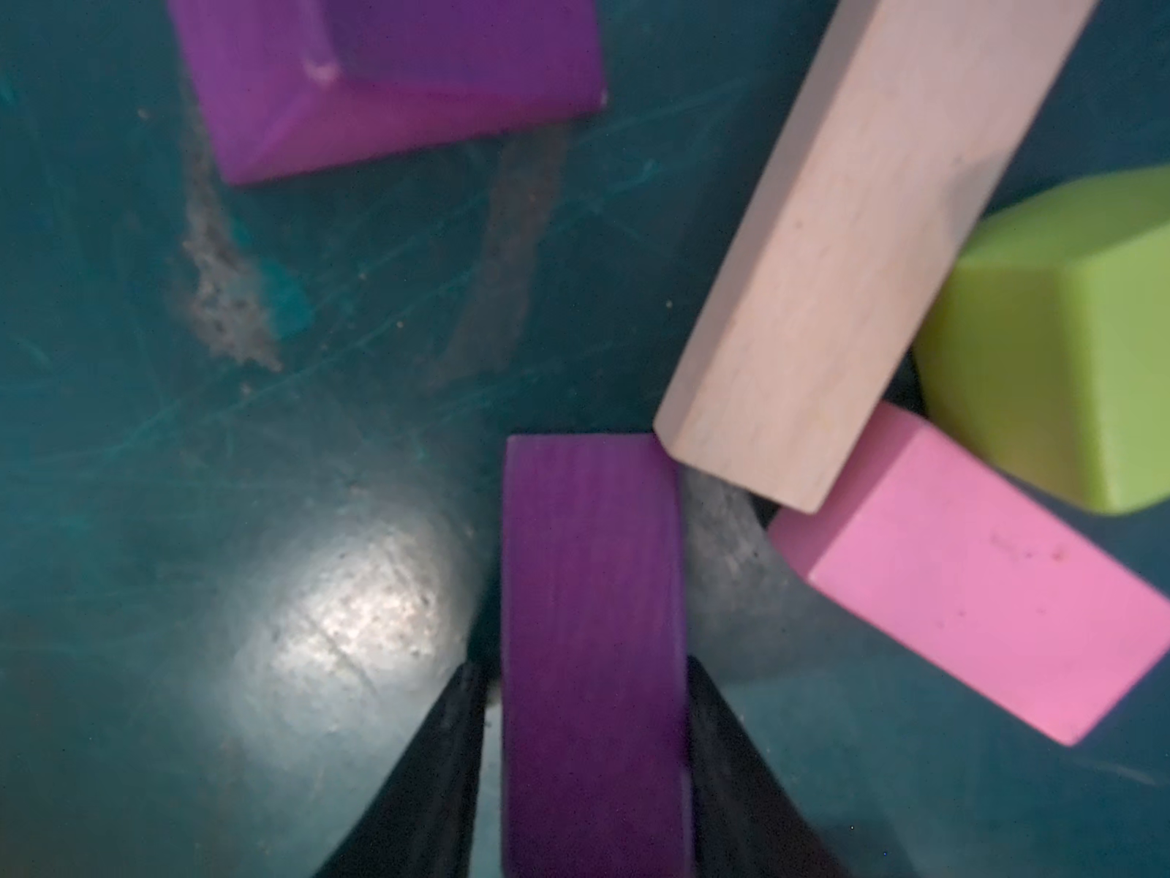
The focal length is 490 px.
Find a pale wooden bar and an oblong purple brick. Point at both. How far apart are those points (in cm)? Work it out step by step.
Pale wooden bar: pixel (853, 230), depth: about 6.3 cm
Oblong purple brick: pixel (596, 578), depth: about 8.1 cm
Offset across the image: about 5.7 cm
Depth offset = 8.1 - 6.3 = 1.8 cm
Total distance = sqrt(offset across the image^2 + depth offset^2) = sqrt(5.7^2 + 1.8^2) = 6.0 cm
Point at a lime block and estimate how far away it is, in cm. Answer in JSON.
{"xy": [1112, 344], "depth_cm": 5.3}
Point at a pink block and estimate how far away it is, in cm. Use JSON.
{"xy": [967, 578], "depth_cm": 7.6}
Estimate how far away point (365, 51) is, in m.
0.047
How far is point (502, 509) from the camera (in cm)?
8.2
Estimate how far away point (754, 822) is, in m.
0.062
